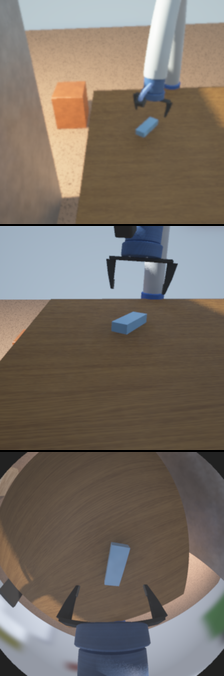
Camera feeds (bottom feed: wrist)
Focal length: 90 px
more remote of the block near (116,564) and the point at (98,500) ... block near (116,564)
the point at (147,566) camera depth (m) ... 0.218
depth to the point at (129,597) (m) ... 0.279
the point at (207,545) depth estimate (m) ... 0.270
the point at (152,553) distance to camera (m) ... 0.199
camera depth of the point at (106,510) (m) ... 0.147
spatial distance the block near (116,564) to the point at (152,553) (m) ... 0.094
